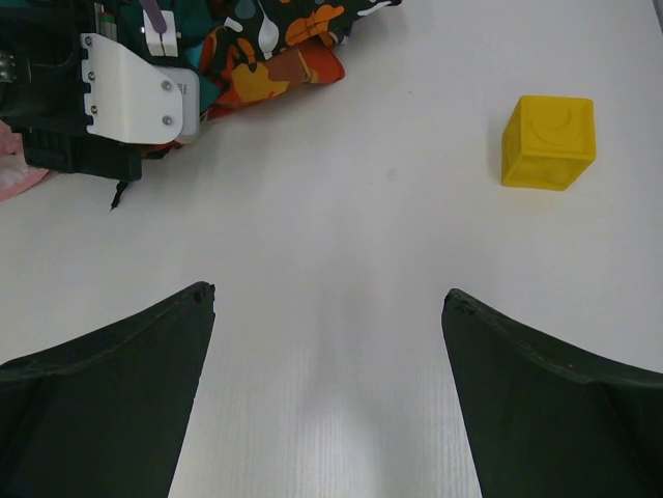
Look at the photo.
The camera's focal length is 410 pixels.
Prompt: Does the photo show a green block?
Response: no

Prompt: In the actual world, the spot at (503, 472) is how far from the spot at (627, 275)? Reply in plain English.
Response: The spot at (503, 472) and the spot at (627, 275) sit about 290 mm from each other.

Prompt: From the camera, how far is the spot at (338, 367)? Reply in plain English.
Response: From where the picture was taken, the spot at (338, 367) is about 313 mm away.

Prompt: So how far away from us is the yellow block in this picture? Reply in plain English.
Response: In this image, the depth of the yellow block is roughly 305 mm.

